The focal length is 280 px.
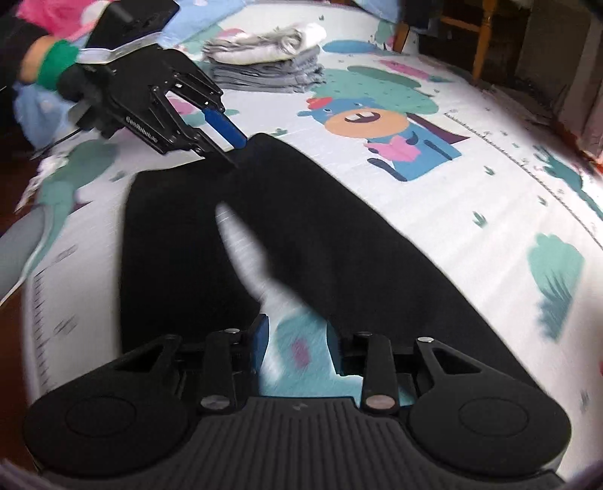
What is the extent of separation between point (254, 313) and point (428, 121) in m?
0.472

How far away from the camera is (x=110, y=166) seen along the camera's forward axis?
351mm

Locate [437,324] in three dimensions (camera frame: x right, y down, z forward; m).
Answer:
(0.117, 0.059, 0.208)

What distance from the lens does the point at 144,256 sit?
247mm

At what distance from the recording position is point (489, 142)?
429mm

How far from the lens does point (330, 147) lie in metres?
0.367

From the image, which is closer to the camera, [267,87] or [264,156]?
[264,156]

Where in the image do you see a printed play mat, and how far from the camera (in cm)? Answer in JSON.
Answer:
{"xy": [471, 211], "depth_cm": 29.8}

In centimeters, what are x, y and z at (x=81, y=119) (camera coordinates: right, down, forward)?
(-23.7, -14.8, 21.3)

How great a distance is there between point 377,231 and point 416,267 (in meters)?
0.054

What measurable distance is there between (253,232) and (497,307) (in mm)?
253

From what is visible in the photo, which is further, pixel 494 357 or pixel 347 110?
pixel 347 110

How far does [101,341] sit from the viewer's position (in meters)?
0.191

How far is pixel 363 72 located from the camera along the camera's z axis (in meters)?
0.632

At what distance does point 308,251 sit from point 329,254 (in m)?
0.019

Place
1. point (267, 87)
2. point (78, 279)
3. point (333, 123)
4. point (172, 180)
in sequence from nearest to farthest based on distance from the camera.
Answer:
point (78, 279) → point (172, 180) → point (333, 123) → point (267, 87)

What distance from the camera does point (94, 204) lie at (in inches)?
11.71

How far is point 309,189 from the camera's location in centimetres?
30.2
